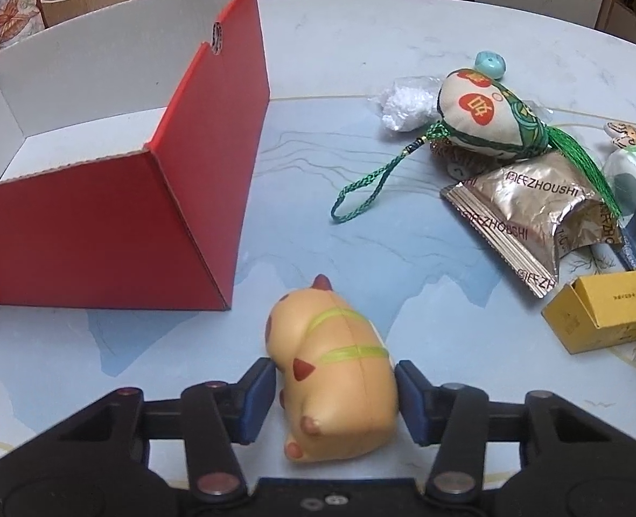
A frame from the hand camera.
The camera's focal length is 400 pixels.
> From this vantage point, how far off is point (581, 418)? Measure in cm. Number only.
7.4
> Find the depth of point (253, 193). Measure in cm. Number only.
25.5
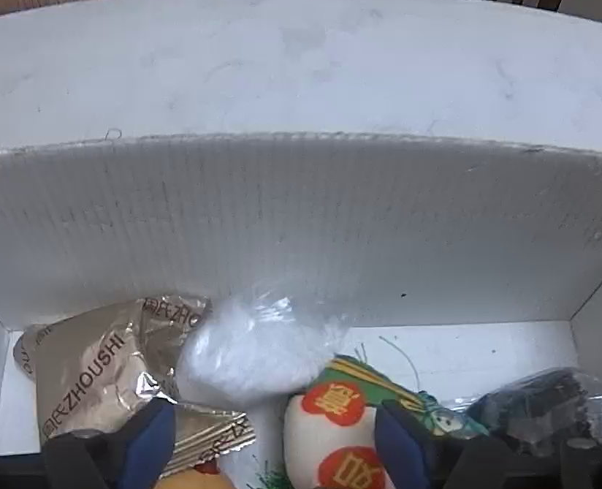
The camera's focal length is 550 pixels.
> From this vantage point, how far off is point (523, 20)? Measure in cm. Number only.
41.2
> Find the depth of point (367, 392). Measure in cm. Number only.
18.1
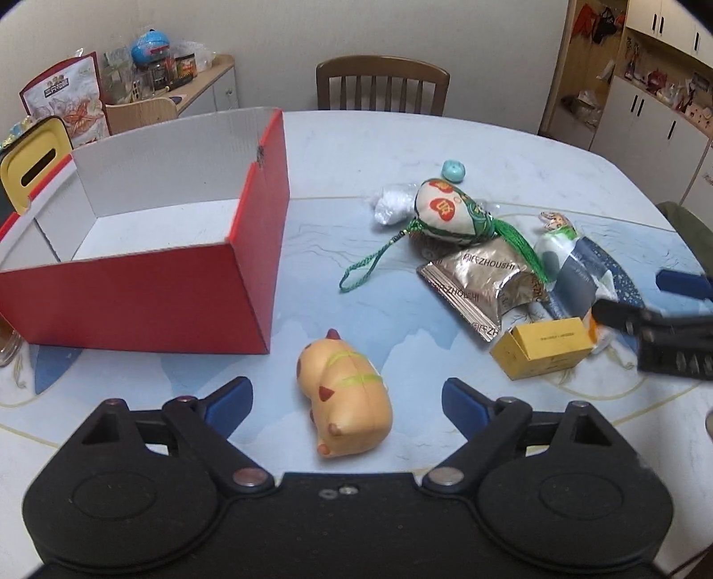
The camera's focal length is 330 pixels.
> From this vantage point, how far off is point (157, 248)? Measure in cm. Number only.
30.5
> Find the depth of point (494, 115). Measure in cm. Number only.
112.7
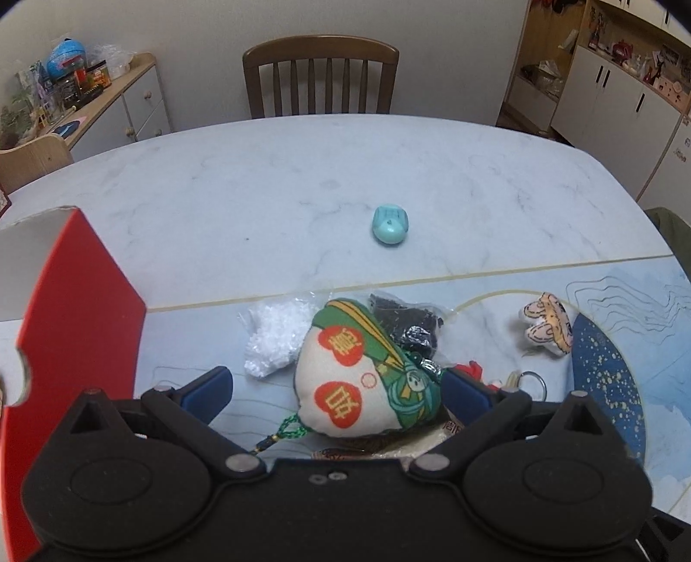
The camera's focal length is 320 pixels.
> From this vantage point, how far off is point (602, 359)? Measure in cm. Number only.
21.0
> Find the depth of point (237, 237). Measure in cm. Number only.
26.9
